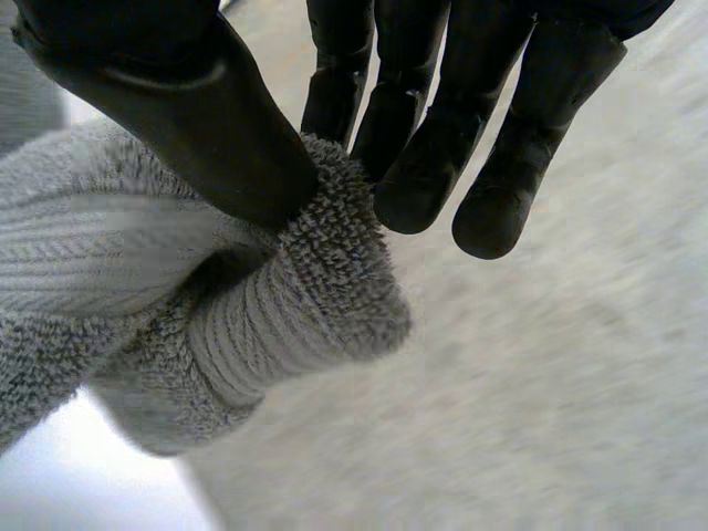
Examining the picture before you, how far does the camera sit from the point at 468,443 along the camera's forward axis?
54.2 centimetres

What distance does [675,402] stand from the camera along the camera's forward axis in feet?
1.61

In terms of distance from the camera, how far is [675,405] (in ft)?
1.61

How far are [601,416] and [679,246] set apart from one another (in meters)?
0.23

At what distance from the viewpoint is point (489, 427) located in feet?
1.77

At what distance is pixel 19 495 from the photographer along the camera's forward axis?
43.4 centimetres

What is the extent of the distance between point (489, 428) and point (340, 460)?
0.20m

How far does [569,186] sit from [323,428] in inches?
18.60

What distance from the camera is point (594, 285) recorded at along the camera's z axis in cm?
55.0

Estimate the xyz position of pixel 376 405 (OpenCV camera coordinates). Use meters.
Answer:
(0.036, 0.193, 0.585)

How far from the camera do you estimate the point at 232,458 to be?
0.62 m

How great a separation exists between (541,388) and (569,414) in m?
0.04

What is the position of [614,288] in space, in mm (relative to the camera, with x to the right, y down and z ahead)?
(332, 33, 543)

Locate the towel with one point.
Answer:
(221,298)

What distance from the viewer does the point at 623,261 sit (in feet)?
1.80
